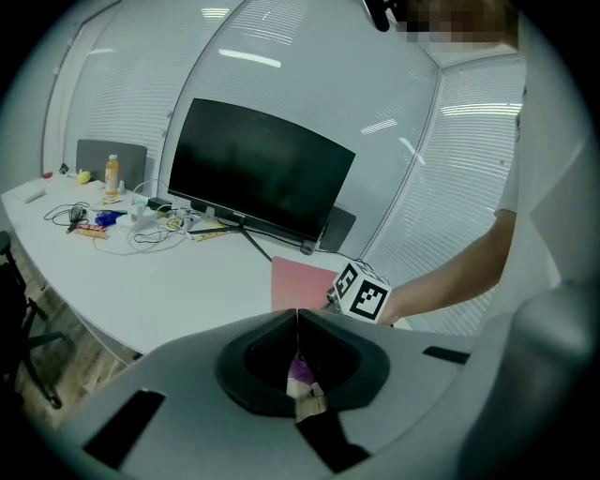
Seen from the camera, point column 352, row 144 lies at a depth of 59.0 centimeters.
Along the camera's viewing axis, the dark monitor at column 258, row 169 is 42.5 centimeters out.
Subtracting the depth of point column 412, row 297 from that of point column 295, row 113 gives 30.5 centimeters.
The distance from the camera to point column 301, row 236 is 53.8 centimeters.
The distance between the lens and point column 210, row 238 is 47.0 centimeters.
Of point column 193, row 276 and point column 271, row 177, the more distant from the viewpoint is point column 271, row 177.
